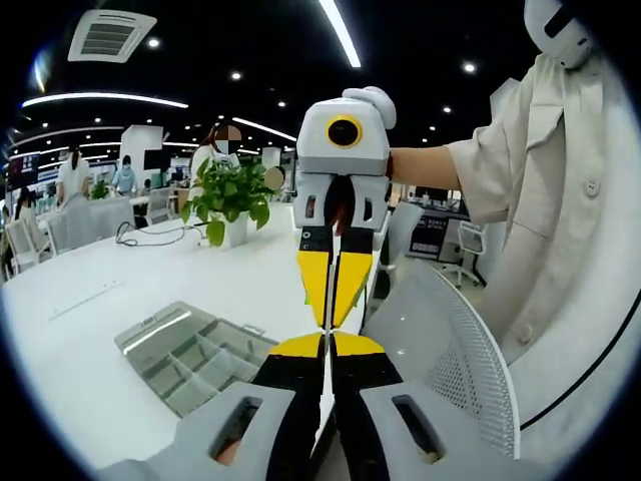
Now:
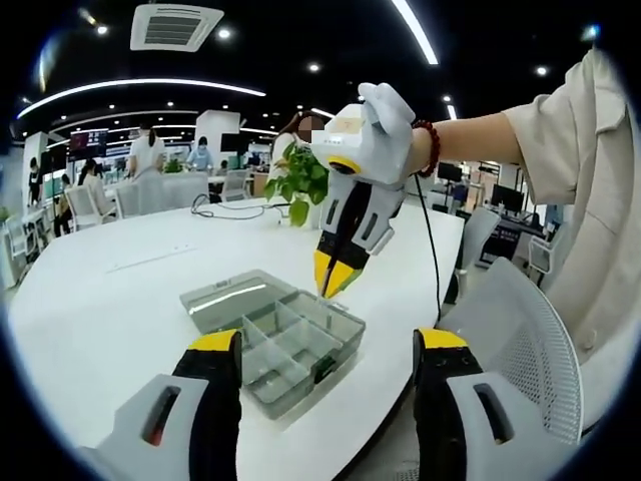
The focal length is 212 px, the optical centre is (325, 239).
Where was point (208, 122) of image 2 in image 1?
[133, 138]
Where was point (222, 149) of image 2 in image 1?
[145, 167]
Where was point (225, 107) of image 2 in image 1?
[149, 121]
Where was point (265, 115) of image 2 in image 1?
[188, 127]
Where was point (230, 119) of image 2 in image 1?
[153, 134]
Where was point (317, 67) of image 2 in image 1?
[240, 75]
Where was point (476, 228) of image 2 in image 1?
[400, 224]
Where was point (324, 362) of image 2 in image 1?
hidden
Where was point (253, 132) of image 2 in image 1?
[176, 146]
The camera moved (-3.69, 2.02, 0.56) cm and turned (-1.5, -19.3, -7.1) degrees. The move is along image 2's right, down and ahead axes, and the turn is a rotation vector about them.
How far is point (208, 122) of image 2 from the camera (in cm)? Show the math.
In image 1: (133, 138)
Lens distortion: too large to triangulate
Depth ≈ 440.5 cm
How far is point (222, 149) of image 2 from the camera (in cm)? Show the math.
In image 1: (145, 167)
Lens distortion: too large to triangulate
Depth ≈ 341.3 cm
